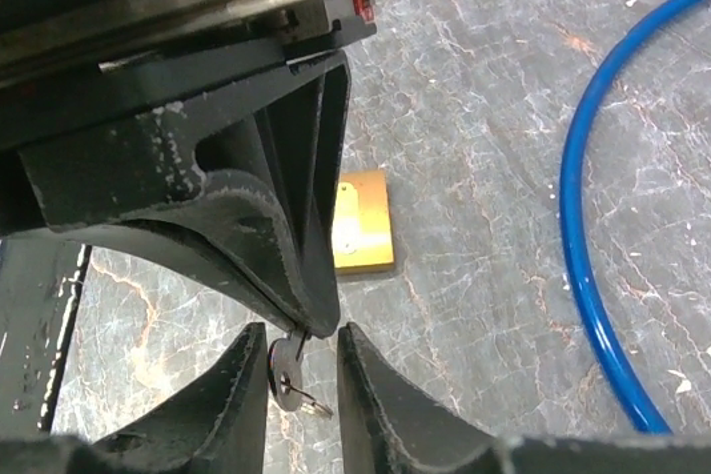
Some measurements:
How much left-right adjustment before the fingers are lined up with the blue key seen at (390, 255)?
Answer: blue key not visible
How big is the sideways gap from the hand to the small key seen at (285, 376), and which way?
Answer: left 5 mm
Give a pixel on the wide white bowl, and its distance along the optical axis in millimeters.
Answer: not in view
